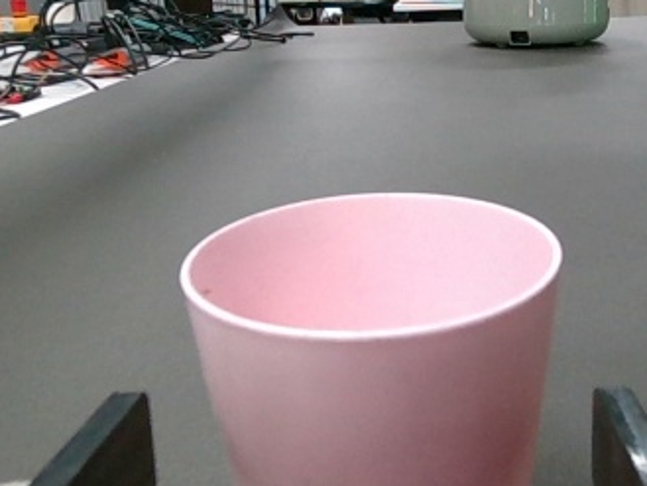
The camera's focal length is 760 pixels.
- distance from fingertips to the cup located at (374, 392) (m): 0.050
